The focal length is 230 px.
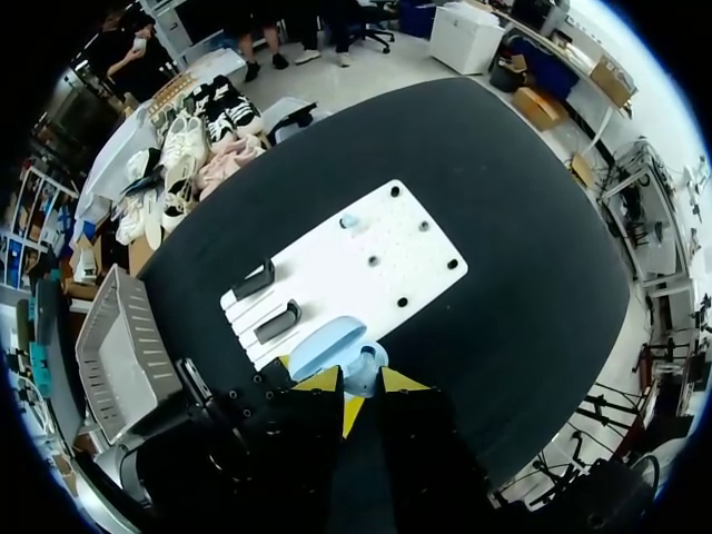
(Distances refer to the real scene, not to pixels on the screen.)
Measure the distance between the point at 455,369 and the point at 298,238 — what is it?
0.876ft

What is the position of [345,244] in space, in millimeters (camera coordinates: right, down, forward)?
(-19, -44, 289)

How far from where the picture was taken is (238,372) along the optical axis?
272mm

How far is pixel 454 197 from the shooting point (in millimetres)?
305

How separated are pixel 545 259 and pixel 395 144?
303 mm

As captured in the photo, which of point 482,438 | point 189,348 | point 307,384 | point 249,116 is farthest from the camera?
point 249,116

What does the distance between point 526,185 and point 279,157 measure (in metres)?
0.420

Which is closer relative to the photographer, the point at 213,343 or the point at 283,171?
the point at 213,343

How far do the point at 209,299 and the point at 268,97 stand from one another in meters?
1.828

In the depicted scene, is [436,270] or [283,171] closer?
[436,270]

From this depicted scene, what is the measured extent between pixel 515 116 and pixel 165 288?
778 millimetres

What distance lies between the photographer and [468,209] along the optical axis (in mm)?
302

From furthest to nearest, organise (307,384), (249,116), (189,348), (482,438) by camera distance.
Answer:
(249,116) → (189,348) → (482,438) → (307,384)

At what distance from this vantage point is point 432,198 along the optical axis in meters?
0.305

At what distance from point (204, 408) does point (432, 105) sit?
20.80 inches

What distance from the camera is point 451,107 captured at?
341 mm

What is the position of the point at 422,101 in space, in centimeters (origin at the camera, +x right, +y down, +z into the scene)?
(11.7, -34.0, 34.3)

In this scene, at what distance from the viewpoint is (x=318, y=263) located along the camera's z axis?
0.286 meters

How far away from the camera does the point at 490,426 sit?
0.826 feet

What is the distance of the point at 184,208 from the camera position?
54.0 cm

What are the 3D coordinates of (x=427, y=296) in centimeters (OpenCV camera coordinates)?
(8.1, 2.1, 27.7)

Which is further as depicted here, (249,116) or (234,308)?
(249,116)

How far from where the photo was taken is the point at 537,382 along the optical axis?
0.259 m
